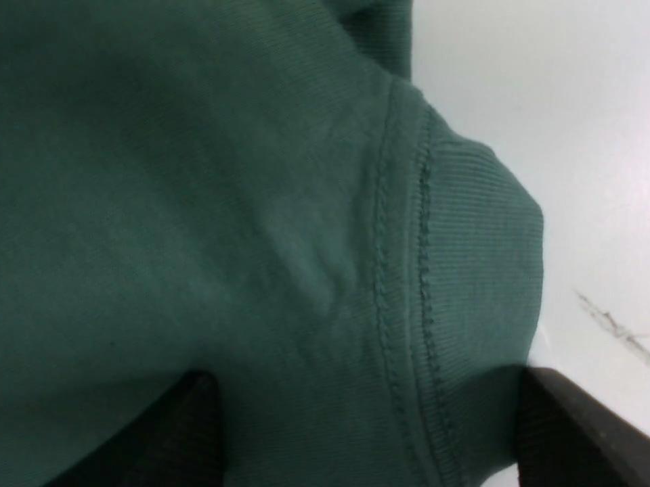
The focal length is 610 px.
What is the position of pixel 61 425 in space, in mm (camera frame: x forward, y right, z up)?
(122, -51, -35)

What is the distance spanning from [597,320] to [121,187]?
9.2 centimetres

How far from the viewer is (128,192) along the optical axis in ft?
0.370

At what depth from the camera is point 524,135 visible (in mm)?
111

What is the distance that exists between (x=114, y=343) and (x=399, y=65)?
72 millimetres

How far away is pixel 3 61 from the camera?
11.3 centimetres

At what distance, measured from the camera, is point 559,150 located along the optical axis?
4.38 inches

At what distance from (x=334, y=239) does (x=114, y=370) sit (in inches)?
1.95

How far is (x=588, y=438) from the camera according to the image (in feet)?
0.281

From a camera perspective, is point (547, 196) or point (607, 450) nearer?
point (607, 450)

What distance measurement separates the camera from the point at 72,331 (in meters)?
0.115

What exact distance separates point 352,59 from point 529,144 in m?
0.036

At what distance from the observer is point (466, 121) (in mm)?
112

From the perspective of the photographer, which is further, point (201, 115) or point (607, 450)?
point (201, 115)

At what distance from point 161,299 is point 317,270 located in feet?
0.097

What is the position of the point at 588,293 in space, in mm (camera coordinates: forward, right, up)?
(115, 50, -10)

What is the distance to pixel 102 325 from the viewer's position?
0.115 metres

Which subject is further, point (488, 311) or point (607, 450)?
point (488, 311)

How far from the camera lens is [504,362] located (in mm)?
111

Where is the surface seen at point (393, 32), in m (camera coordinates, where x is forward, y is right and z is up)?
(0.105, 0.012, 0.036)
